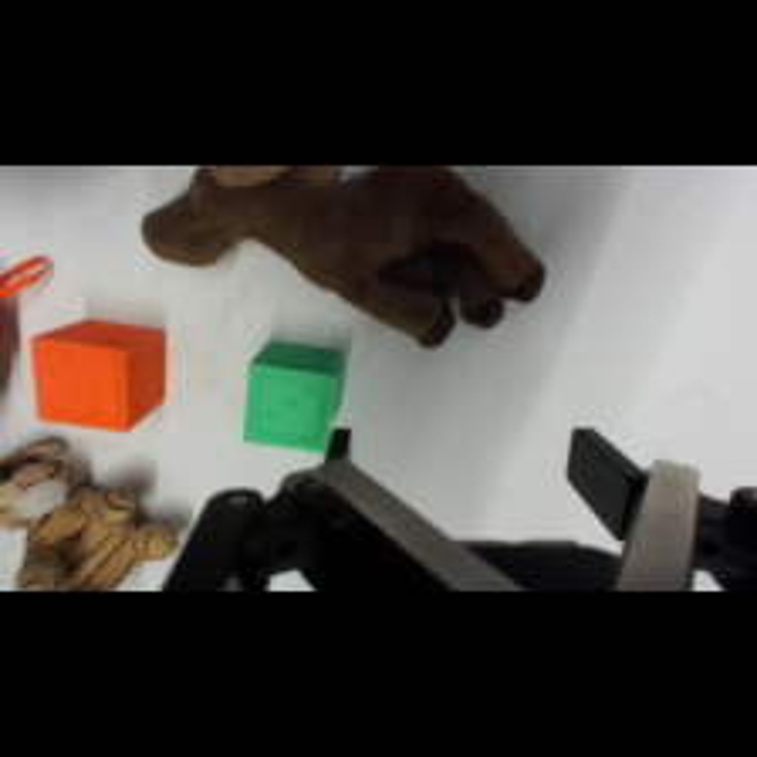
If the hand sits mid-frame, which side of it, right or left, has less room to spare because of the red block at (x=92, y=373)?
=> Left
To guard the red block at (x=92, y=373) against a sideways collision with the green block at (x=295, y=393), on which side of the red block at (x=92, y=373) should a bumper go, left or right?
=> Right
